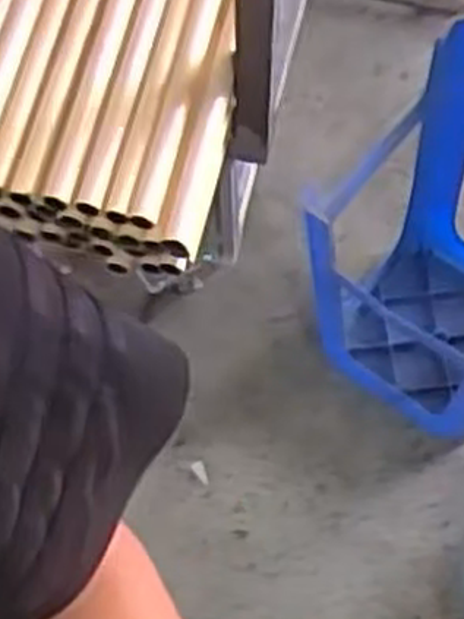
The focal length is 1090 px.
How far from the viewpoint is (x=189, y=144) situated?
1322 millimetres

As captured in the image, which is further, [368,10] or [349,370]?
[368,10]

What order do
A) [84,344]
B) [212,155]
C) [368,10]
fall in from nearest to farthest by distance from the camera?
1. [84,344]
2. [212,155]
3. [368,10]

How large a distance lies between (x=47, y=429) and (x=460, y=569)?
1.256 metres

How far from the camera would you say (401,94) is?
191.8cm

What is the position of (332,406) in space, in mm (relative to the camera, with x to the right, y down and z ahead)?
(146, 139, 1567)

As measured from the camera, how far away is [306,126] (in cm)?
182.2

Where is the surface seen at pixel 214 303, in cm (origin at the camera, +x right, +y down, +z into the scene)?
(-2.6, -0.7, 165.7)

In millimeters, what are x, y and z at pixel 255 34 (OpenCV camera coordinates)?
(26, -292, 1222)

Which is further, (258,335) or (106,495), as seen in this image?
(258,335)

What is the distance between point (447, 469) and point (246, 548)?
1.010 feet

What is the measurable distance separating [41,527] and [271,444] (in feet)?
4.140

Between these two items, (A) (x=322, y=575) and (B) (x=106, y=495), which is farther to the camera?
(A) (x=322, y=575)

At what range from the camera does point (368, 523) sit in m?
1.510

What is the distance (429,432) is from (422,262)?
277 mm

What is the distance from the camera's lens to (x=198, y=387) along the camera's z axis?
63.25 inches

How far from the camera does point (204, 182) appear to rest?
1350mm

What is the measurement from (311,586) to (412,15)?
0.984 meters

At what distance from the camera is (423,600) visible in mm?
1478

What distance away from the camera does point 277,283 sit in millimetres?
1675

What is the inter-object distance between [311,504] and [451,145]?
53.0cm

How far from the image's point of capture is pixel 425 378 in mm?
1603

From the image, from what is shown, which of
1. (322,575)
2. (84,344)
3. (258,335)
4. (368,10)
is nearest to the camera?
(84,344)
